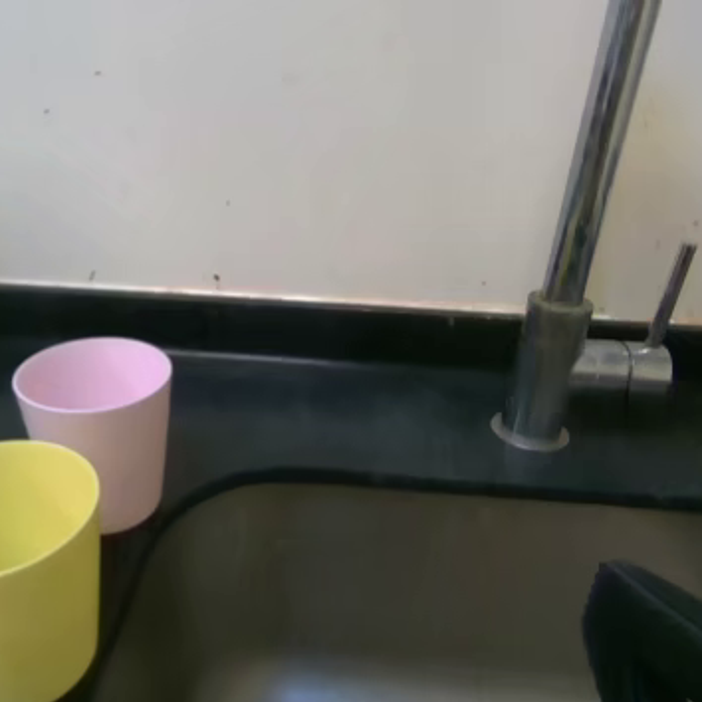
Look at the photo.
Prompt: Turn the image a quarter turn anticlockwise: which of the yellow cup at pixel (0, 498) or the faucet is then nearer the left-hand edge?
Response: the faucet

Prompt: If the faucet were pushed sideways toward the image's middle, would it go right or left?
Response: left

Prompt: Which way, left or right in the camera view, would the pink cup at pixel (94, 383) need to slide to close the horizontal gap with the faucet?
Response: right

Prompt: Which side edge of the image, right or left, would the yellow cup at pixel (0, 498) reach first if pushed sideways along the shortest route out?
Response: left

